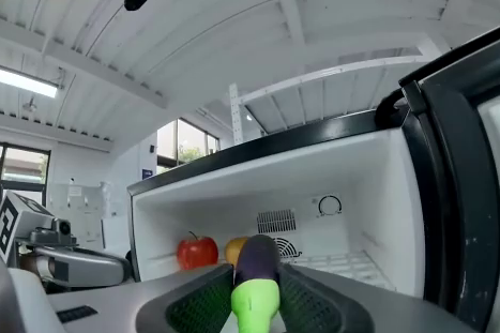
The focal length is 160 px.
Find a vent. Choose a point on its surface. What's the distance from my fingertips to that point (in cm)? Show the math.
Where the fingertips would meet: pixel (246, 260), depth: about 10.7 cm
Vent: pixel (271, 221), depth: about 35.6 cm
Forward = object depth - fingertip depth = 35.6 - 10.7 = 24.9 cm
Right of the fingertips: about 4.0 cm
Down from the fingertips: about 3.0 cm
Straight-line distance = sqrt(forward^2 + right^2 + down^2) = sqrt(24.9^2 + 4.0^2 + 3.0^2) = 25.4 cm
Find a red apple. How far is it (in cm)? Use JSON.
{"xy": [195, 252], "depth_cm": 26.0}
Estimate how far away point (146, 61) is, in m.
1.314
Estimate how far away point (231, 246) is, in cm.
27.4
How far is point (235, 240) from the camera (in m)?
0.289
